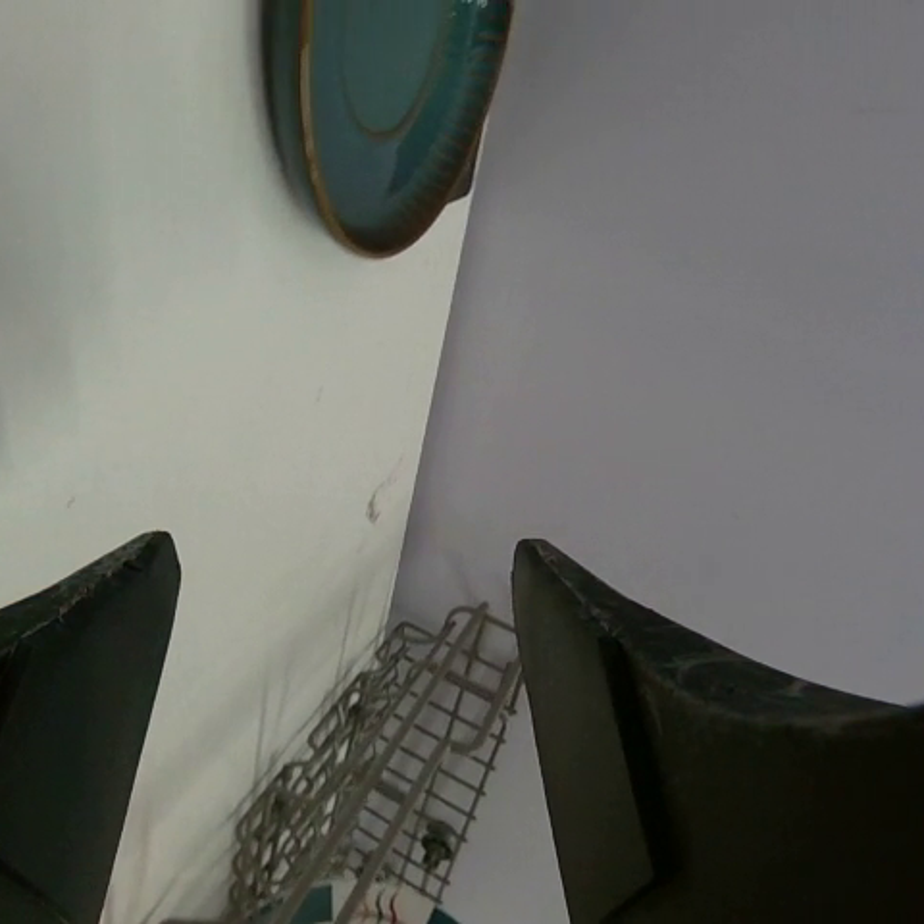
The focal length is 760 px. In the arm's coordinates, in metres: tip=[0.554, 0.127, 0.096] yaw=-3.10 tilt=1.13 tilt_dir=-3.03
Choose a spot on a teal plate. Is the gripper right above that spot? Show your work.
Teal plate: at (380, 85)
Spot straight below the gripper: (54, 440)
Error right in the image ≈ 0.146 m
Error up in the image ≈ 0.030 m
Image right, in the arm's axes = (cos(yaw), sin(yaw)) = (cos(-3.10), sin(-3.10)) = (-0.999, -0.042)
Image up, in the arm's axes = (-sin(yaw), cos(yaw)) = (0.042, -0.999)
Move = error right × image right + error up × image up = 0.146 × (-0.999, -0.042) + 0.030 × (0.042, -0.999) = (-0.145, -0.036) m
New position = tip + move = (0.554, 0.127) + (-0.145, -0.036) = (0.409, 0.091) m
Distance to move = √((-0.145)² + (-0.036)²) = 0.149 m
Lined up (within 0.02 m)? 0.149 ≥ 0.02, so no
